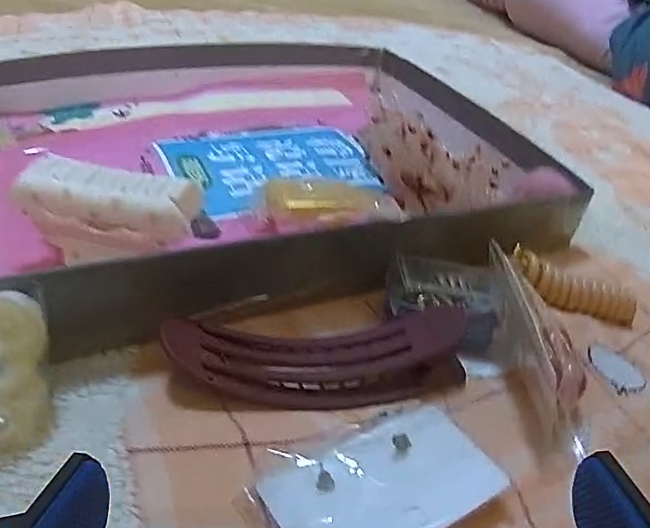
<question>distance camera the point at [104, 195]
In inches, please. No need to be exact.</question>
<answer>8 inches or so.</answer>
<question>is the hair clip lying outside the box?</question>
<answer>yes, it's lying in front of the box.</answer>
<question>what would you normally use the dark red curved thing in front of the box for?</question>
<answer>it's normally used for holding hair in place.</answer>
<question>depth check: the white earring card at [384, 512] vs the point at [173, 283], which is farther</question>
<answer>The point at [173, 283] is farther.</answer>
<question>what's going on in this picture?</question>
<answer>a shallow box with a pink lining sits on a patterned cloth with hair accessories and small packaged items in and around it, and the gripper's blue tips show at the bottom corners.</answer>
